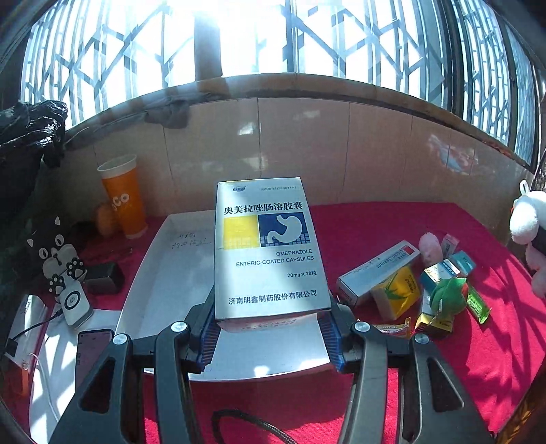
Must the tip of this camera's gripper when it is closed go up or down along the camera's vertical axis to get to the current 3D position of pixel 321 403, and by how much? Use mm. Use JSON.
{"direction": "down", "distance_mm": 140}

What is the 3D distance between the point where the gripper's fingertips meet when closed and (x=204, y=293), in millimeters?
188

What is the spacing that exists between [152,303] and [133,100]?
1.370 ft

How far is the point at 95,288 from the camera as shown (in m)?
0.25

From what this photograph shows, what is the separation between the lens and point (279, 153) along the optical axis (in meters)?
0.42

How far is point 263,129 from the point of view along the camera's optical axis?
388mm

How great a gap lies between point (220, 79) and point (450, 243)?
21.80 inches

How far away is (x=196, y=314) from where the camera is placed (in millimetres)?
85

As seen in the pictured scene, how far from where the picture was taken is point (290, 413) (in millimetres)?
152

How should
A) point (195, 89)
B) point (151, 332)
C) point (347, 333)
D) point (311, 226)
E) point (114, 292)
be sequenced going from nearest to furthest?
point (347, 333)
point (311, 226)
point (151, 332)
point (114, 292)
point (195, 89)

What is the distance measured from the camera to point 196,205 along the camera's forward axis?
0.46 m

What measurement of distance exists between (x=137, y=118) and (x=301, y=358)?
0.50 metres

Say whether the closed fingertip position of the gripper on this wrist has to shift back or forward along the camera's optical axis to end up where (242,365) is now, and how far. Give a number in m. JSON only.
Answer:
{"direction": "forward", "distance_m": 0.069}

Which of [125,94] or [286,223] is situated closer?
[286,223]

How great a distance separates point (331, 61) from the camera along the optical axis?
47.1 cm

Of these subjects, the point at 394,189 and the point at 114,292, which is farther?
the point at 394,189

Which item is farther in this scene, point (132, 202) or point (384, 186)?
point (384, 186)

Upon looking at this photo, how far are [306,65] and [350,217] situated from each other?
0.45 m

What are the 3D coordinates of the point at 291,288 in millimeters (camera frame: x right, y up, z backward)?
(9, -25, -88)

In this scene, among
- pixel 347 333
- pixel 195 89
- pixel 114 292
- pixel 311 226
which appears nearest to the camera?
pixel 347 333

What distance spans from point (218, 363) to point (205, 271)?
15.3cm

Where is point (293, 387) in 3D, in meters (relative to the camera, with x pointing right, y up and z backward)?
(0.024, -0.163, -0.176)

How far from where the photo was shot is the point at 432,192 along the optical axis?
0.52 m

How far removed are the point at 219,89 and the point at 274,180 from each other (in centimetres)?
36.9

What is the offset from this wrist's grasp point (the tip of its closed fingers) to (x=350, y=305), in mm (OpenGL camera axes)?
(108, -64, -125)

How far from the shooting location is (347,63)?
47.8 centimetres

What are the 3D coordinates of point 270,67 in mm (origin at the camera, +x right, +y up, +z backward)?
(0, 421, -422)
